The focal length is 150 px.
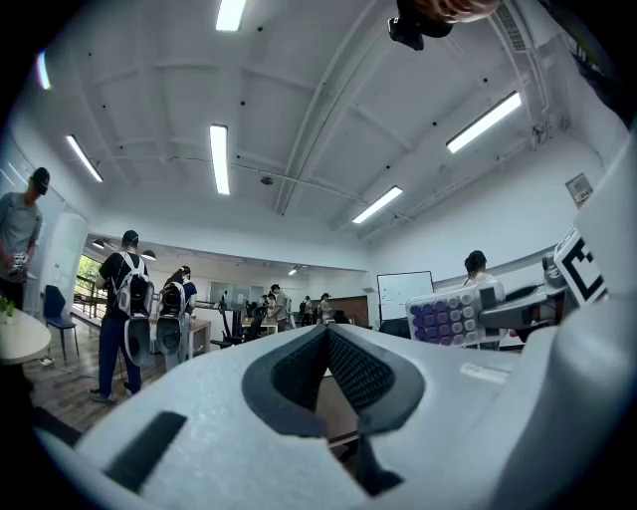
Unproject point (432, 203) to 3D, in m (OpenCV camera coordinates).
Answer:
(2.369, -1.060, 2.682)

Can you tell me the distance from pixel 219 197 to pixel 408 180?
13.406 feet

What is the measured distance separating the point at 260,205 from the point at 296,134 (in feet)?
6.545

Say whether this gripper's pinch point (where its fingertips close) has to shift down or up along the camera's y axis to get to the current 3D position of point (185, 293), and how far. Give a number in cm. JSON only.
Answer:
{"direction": "down", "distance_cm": 43.7}

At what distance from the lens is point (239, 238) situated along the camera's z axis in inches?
119.31

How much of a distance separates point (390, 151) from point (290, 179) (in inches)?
65.80

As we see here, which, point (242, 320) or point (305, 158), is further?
point (242, 320)

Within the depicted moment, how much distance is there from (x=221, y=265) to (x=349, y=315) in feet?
16.732

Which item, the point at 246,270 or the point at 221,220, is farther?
the point at 246,270

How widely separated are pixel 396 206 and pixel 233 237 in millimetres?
3699

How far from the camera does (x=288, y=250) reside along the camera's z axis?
11.262ft

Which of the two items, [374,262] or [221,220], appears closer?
[221,220]

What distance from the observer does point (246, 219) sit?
3201 mm

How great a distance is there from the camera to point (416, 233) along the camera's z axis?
10.156 ft

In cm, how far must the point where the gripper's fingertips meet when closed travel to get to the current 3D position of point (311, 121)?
245.8

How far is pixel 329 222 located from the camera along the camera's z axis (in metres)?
4.155

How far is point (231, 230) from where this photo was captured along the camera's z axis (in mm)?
2991

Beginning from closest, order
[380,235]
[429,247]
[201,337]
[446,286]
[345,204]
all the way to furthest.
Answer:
[201,337] → [446,286] → [429,247] → [345,204] → [380,235]

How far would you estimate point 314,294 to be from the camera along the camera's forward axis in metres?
6.337

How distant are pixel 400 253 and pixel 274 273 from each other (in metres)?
4.551

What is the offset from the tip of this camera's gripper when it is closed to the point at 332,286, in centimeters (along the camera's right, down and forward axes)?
(48.4, 130.5, 597.0)

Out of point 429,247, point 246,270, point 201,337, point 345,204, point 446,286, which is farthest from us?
point 246,270

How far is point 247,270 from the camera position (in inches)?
214.96

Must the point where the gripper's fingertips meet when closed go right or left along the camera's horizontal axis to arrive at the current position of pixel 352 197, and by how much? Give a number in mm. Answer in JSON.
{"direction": "right", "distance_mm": 555}

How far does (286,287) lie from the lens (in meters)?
5.781

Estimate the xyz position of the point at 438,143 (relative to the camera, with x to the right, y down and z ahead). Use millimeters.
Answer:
(1801, -1684, 1640)

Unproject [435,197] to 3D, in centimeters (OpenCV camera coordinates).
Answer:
(221.7, -108.2, 240.2)
